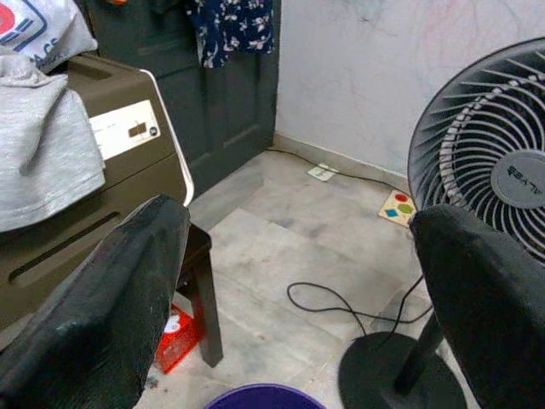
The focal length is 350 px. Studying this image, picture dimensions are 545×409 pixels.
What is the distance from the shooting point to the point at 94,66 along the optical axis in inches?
19.03

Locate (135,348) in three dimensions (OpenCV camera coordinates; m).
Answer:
(-0.027, 0.029, 0.068)

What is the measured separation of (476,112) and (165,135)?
38.9 cm

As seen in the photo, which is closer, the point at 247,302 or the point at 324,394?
the point at 324,394

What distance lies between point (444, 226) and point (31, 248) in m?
0.409

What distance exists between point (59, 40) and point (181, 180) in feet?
0.804

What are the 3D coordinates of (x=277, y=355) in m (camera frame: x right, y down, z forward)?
(0.011, 0.404, 0.910)

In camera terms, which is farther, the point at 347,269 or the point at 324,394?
the point at 347,269

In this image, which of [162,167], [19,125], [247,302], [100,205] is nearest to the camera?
[19,125]

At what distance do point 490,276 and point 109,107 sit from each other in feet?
1.455

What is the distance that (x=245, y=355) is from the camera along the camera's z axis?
908 millimetres

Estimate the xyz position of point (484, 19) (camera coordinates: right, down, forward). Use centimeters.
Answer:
(64.1, -55.1, 105.3)

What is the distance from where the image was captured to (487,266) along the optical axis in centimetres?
6.8

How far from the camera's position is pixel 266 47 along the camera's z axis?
1.218 metres

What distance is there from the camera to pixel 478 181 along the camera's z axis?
1.319 ft

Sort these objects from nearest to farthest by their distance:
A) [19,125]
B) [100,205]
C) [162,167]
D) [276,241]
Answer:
[19,125] → [100,205] → [162,167] → [276,241]

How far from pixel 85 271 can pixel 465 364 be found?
8.1 centimetres

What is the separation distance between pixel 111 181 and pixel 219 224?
853 millimetres

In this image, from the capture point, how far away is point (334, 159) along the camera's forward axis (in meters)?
1.543

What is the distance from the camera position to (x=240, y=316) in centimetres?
99.3

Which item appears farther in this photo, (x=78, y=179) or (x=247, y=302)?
(x=247, y=302)

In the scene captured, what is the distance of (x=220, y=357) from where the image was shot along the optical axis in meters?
0.888

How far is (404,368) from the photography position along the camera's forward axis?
0.793 m
